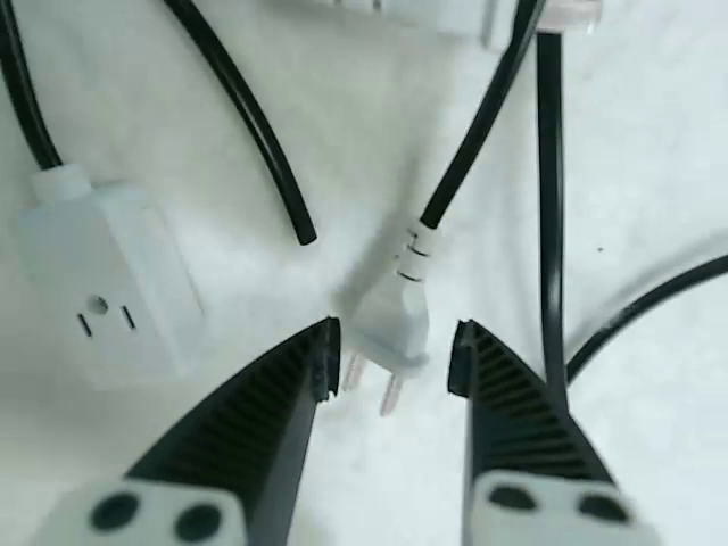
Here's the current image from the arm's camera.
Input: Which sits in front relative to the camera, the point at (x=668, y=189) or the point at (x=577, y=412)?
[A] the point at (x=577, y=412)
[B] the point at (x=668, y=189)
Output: B
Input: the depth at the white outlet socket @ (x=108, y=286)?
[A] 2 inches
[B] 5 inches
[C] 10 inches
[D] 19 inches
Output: B
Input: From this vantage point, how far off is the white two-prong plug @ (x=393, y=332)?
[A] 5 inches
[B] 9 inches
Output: A
